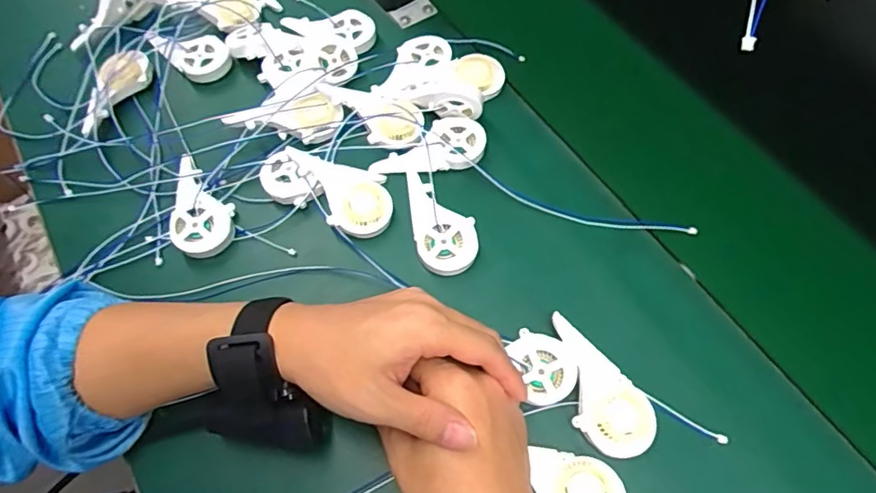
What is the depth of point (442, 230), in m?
0.390
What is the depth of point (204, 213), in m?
0.398
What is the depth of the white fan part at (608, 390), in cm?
33.4
